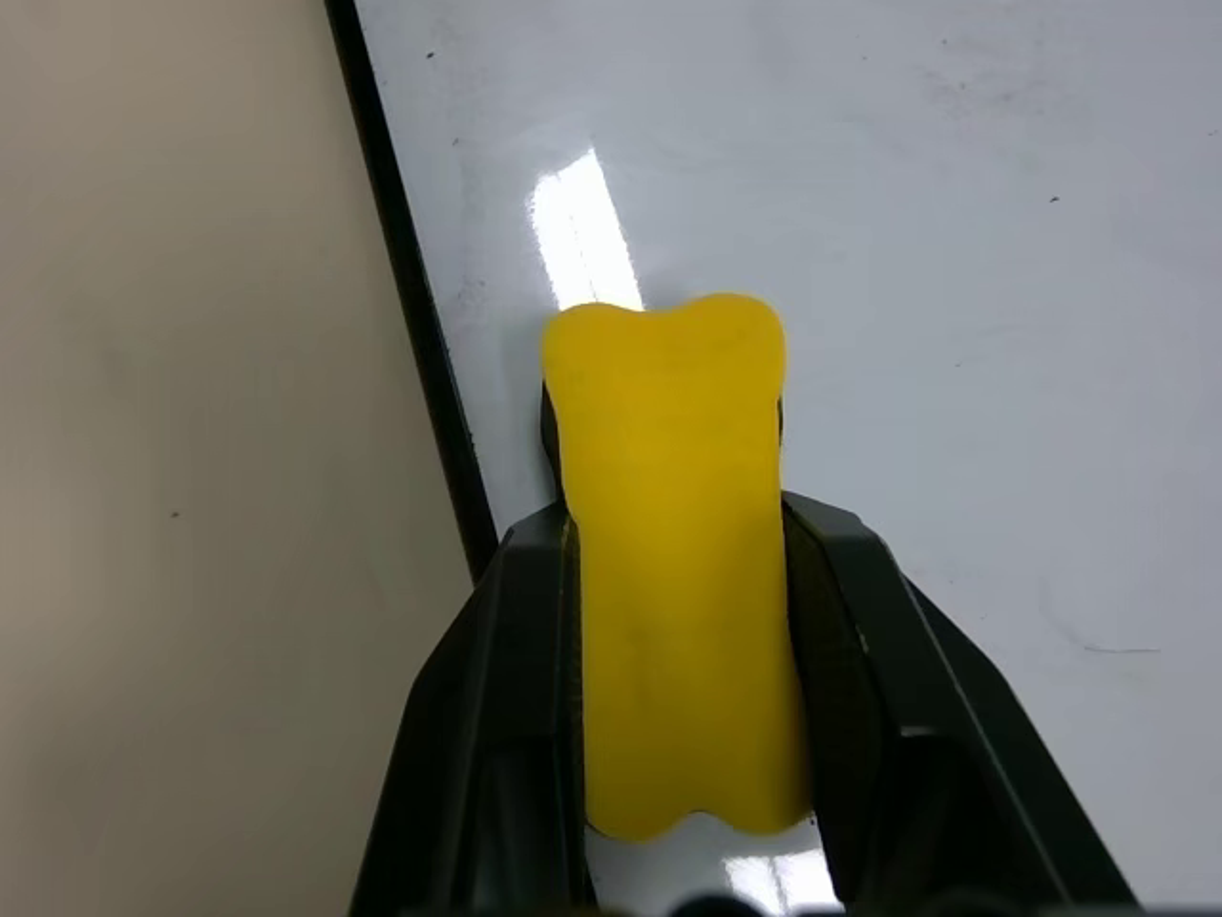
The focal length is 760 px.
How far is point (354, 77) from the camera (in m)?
0.107
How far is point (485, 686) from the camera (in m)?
0.065
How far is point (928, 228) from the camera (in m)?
0.121
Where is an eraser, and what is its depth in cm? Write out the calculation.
Position in the image: (674, 554)
Edge pixels: (661, 309), (691, 813)
Apparent size = √((691 − 661)² + (813 − 309)²) = 505 px
Actual size ≈ 5.9 cm
Distance = focal length × actual size ÷ apparent size = 760 × 5.9 ÷ 505 = 8.9 cm
